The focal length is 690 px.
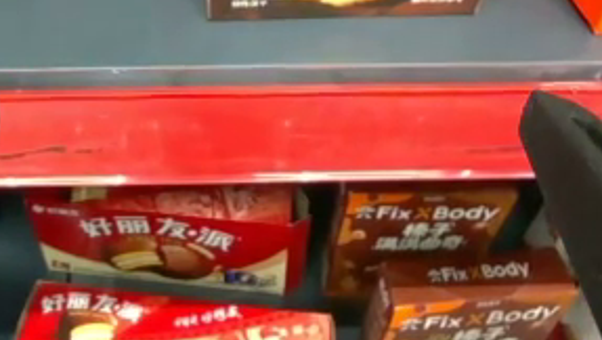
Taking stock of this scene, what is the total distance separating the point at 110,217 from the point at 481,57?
1.117 feet

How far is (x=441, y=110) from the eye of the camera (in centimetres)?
30.0

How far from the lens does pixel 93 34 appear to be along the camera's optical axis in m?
0.285

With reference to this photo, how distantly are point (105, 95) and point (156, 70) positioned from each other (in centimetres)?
2.4

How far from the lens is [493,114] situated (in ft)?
0.999

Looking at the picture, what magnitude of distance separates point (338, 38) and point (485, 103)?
0.068 m

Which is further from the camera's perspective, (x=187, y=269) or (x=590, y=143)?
(x=187, y=269)

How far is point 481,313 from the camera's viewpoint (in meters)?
0.541

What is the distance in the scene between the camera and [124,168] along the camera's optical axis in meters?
0.300

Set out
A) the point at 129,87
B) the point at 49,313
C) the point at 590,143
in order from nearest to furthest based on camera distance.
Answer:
the point at 590,143, the point at 129,87, the point at 49,313

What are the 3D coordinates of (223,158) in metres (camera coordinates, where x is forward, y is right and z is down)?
(0.302, -0.035, -0.005)

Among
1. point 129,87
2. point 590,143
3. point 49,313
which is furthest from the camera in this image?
point 49,313

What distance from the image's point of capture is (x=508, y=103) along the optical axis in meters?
0.300

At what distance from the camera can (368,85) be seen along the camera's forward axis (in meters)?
0.292

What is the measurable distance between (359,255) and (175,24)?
336 millimetres

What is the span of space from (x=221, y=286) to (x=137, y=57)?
1.142 ft

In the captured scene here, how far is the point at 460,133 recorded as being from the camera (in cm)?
30.9

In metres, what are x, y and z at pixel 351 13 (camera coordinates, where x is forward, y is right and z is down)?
(0.305, 0.022, -0.069)

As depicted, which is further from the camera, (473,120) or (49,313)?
(49,313)

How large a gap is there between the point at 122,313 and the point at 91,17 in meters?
0.283

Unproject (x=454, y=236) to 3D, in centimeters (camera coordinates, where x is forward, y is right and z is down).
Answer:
(58.2, 12.2, 5.3)

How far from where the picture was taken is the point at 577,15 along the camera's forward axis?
0.321 meters
